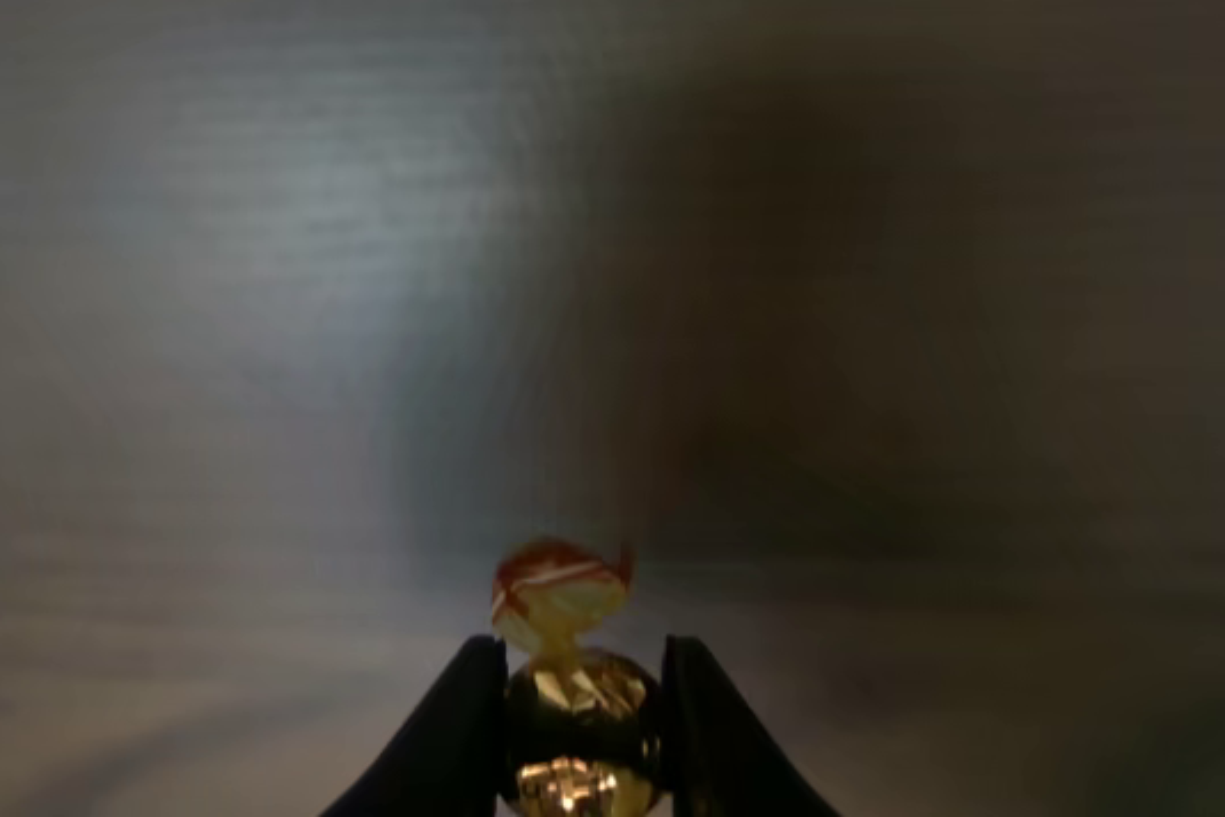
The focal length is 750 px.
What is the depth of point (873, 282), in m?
0.128
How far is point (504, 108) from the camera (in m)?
0.119
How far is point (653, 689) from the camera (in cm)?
8.4
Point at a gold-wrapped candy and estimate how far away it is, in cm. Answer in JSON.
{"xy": [585, 701], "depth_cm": 7.7}
